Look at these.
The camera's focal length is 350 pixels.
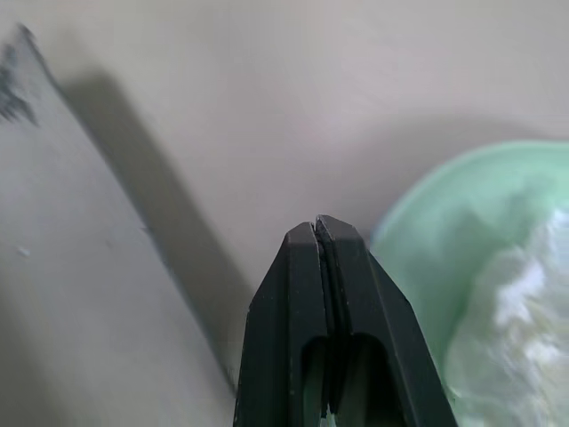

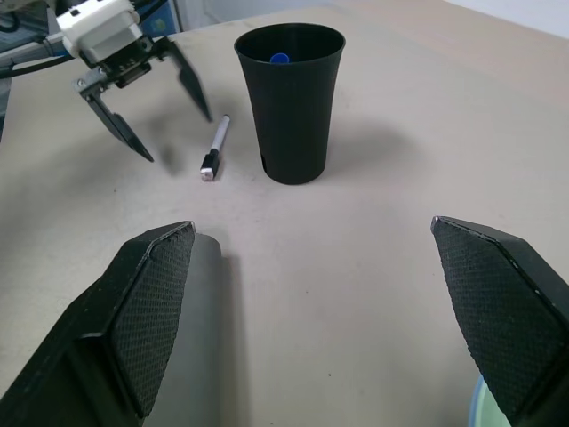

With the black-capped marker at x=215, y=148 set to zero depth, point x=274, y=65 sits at -0.121 meters.
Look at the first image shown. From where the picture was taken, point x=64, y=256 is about 0.123 meters away.
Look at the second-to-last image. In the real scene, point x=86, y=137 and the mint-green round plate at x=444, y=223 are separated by 0.140 meters, point to point.
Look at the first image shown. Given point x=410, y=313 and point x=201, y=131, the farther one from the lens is point x=201, y=131.
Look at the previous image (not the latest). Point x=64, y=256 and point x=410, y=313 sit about 0.115 meters from each other.
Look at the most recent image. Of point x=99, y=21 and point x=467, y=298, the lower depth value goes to point x=467, y=298.
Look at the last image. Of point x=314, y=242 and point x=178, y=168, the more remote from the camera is point x=178, y=168.
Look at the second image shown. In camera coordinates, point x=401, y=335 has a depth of 0.209 meters.
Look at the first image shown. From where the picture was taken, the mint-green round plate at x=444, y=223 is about 0.132 meters away.
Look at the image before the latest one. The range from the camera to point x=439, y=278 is 0.125 meters.
